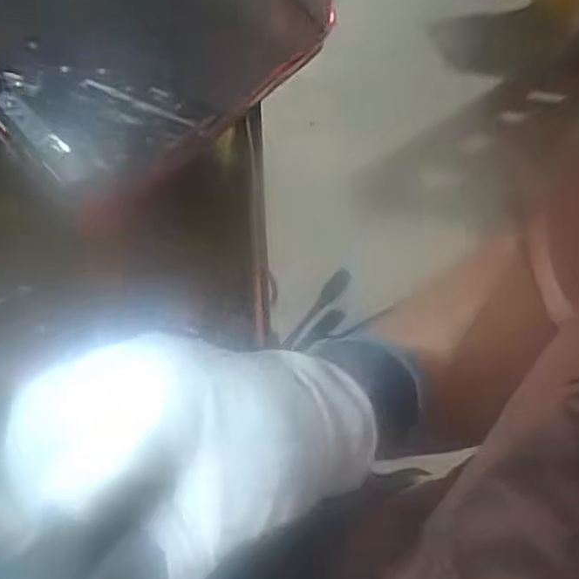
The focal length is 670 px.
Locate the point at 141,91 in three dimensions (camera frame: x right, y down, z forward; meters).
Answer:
(-0.118, -0.151, 0.518)

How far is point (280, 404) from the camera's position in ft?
0.733

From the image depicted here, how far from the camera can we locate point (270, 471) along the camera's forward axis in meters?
0.211

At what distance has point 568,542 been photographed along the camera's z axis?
215 millimetres

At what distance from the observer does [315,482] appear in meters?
0.230

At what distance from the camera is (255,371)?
22.6cm

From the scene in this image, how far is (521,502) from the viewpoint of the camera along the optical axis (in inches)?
9.25

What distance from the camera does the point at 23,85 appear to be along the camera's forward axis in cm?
48.4

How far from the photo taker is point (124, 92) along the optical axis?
51.2 centimetres

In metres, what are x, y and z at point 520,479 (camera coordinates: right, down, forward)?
(0.076, 0.066, 0.240)

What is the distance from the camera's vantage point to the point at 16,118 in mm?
472
